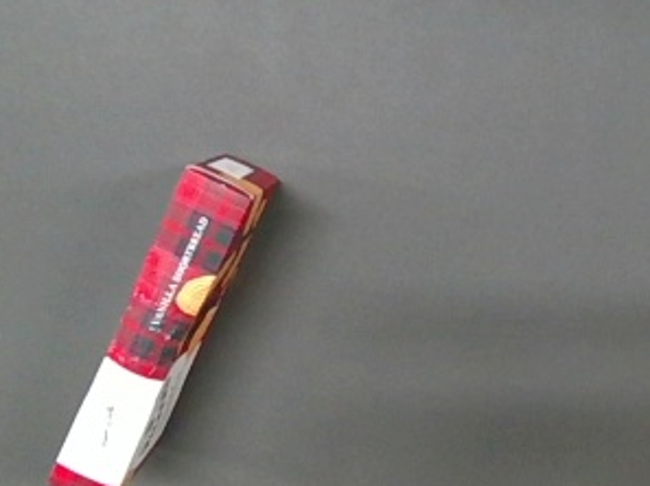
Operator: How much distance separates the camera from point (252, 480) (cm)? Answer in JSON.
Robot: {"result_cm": 59.8}
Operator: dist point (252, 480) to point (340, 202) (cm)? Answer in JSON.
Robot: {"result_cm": 20.6}
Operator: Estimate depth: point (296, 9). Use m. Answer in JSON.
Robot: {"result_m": 0.545}
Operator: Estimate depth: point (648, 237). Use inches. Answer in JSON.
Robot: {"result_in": 21.7}
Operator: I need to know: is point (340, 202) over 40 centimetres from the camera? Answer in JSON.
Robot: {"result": true}
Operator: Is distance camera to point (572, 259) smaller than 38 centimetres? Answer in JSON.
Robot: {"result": false}
